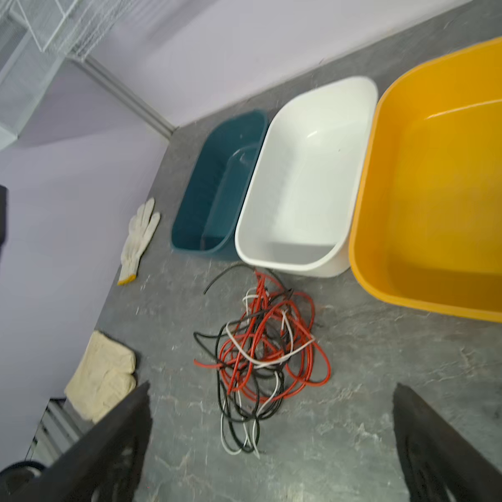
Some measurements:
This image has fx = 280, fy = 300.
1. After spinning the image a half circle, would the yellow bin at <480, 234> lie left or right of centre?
left
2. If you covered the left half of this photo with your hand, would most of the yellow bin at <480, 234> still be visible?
yes
